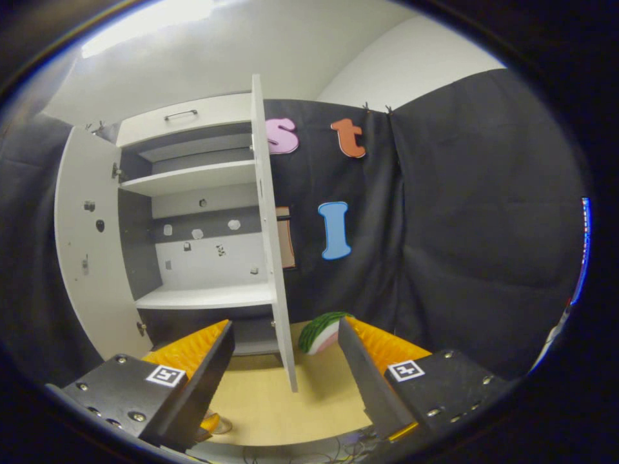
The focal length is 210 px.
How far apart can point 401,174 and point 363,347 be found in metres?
1.204

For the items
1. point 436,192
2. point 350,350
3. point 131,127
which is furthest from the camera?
point 436,192

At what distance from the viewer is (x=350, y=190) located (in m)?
1.023

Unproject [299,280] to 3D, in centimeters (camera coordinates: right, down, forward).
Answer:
(-4.5, 26.3, 97.2)

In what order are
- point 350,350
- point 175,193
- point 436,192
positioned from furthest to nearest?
point 436,192
point 175,193
point 350,350

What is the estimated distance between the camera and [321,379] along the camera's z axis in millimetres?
555

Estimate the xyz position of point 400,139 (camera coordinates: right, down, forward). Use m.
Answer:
(0.570, -0.631, 1.059)

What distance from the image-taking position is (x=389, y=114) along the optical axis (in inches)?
42.97

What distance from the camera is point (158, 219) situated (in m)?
0.705

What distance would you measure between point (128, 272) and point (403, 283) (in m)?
1.314

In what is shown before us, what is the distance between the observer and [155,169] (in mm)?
683

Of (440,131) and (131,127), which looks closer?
(131,127)

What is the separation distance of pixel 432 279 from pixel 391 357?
1.030m

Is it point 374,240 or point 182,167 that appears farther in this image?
point 374,240

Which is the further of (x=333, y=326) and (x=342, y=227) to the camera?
(x=342, y=227)

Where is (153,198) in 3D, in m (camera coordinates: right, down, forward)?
(-0.659, -0.170, 0.692)

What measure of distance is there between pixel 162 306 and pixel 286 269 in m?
0.581

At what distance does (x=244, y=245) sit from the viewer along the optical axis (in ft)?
2.685

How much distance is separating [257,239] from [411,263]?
0.830 metres

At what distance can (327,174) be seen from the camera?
0.972 m

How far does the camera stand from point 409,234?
106.6cm

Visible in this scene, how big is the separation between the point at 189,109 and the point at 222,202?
450 millimetres

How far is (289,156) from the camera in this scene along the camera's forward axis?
0.917 metres
